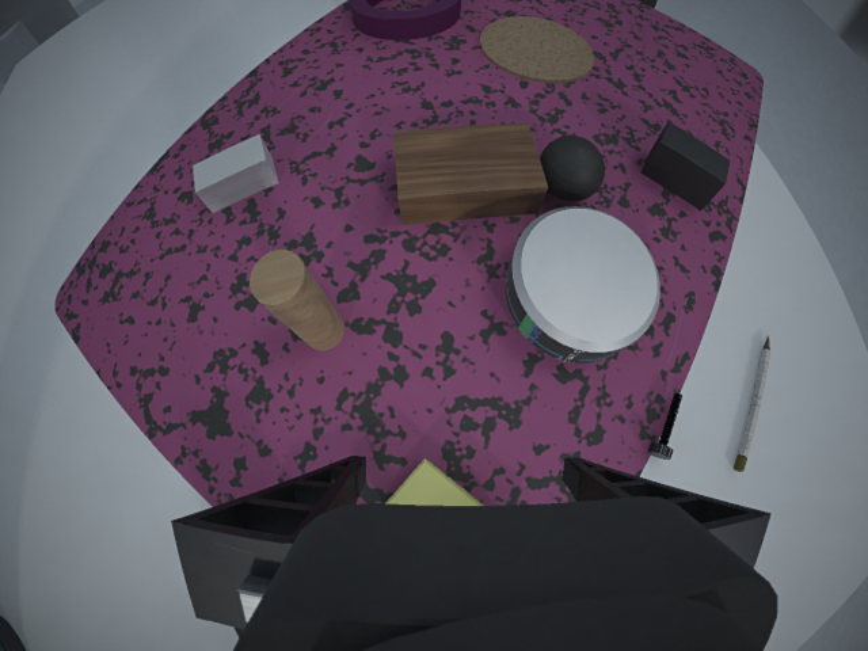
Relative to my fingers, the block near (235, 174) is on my left.
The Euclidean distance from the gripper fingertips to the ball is 18.0 centimetres.
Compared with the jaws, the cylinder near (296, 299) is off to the left.
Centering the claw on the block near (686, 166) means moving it 15.9 centimetres right and 15.1 centimetres up.
